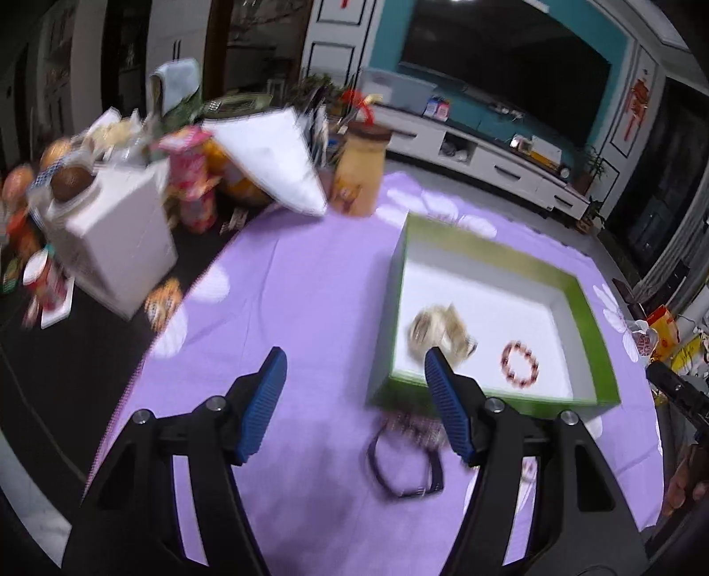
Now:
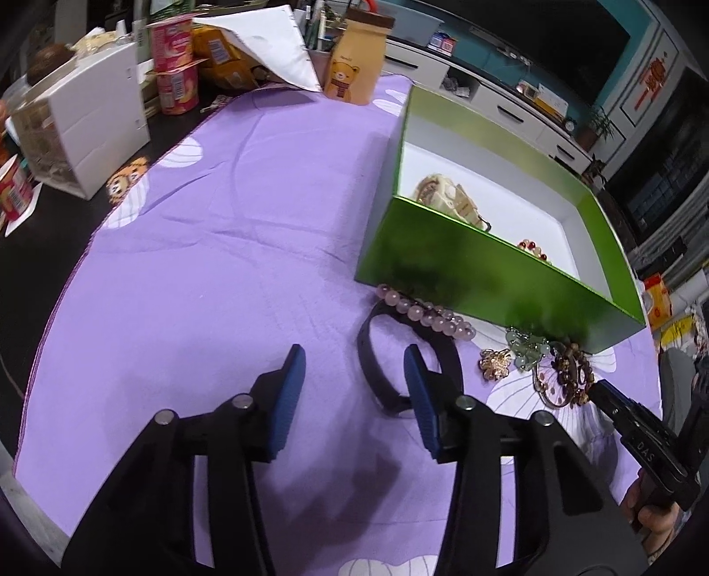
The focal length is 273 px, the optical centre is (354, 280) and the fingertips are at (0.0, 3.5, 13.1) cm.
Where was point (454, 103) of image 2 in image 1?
[446, 219]
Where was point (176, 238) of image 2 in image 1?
[217, 373]
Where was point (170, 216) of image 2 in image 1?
[210, 353]
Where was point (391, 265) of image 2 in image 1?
[390, 402]
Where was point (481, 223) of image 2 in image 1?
[467, 346]
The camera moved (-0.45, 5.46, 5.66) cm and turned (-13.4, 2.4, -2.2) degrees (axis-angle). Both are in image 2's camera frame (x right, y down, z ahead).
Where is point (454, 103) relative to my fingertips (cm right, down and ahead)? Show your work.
Match in image 1: (446, 219)
Lens distortion: too large to triangulate
Depth by eye: about 22.5 cm
Right of the camera: about 10.4 cm
Down from the camera: about -18.5 cm
Offset = (right, down, depth) - fingertips = (10.4, -18.5, 22.5) - (0.0, 3.5, 13.1) = (10.4, -22.0, 9.4) cm
Would closing now pinch that exact spot? no
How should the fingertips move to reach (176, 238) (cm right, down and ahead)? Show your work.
Match in image 1: (217, 373)
Lens distortion: too large to triangulate
Depth by eye: about 15.4 cm
Right of the camera: about -12.0 cm
Down from the camera: about -2.9 cm
Offset = (right, down, depth) - fingertips = (-12.0, -2.9, 15.4) - (0.0, 3.5, 13.1) = (-12.0, -6.4, 2.3) cm
Would closing now pinch that exact spot? no
